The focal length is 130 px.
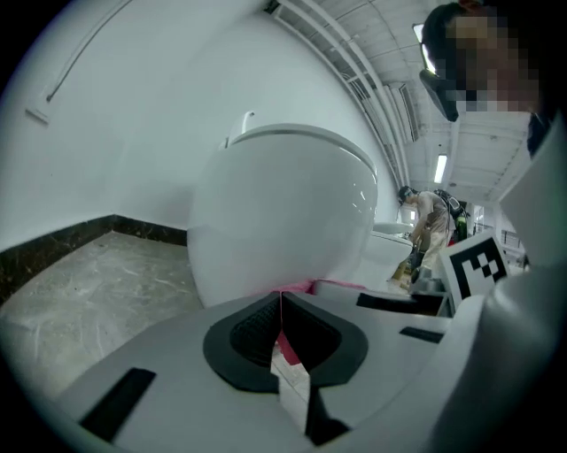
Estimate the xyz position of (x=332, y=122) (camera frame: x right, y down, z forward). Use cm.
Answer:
(58.4, -116.3, 120.2)

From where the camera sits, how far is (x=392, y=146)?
6.459 ft

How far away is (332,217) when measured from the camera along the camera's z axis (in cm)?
16.0

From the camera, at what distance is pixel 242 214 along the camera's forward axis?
6.86 inches

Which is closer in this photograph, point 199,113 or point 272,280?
point 272,280

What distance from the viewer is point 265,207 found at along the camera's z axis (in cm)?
16.4

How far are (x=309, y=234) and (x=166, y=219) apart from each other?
0.753 m

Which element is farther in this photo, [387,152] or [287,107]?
[387,152]

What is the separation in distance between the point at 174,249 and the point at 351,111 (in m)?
2.482

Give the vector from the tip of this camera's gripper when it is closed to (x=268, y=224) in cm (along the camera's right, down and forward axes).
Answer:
(-2.1, -5.7, 5.0)

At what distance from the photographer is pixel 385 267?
2.602 feet

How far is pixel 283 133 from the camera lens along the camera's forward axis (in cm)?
16.6

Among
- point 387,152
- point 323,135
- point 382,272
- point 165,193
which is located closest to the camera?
point 323,135

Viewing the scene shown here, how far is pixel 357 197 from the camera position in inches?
6.51

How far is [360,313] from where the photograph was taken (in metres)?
0.063

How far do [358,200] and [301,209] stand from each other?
0.275 feet

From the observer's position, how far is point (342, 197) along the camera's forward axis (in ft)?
0.523

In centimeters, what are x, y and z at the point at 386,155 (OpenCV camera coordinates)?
(228.6, -154.5, 221.1)

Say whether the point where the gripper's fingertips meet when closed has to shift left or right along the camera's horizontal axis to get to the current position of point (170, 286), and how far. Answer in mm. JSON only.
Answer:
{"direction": "left", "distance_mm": 320}

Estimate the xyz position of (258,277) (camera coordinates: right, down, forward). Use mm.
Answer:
(-27, 64, 162)

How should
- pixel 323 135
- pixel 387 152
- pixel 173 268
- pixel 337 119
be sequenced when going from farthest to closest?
1. pixel 387 152
2. pixel 337 119
3. pixel 173 268
4. pixel 323 135

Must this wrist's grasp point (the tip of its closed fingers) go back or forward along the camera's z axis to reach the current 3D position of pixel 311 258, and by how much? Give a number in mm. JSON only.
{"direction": "forward", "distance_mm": 51}

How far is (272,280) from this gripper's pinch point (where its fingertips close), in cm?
5.4

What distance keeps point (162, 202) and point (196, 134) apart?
41.3cm

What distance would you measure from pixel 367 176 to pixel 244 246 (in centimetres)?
20.1

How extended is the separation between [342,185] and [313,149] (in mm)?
60

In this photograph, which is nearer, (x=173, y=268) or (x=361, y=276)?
(x=173, y=268)
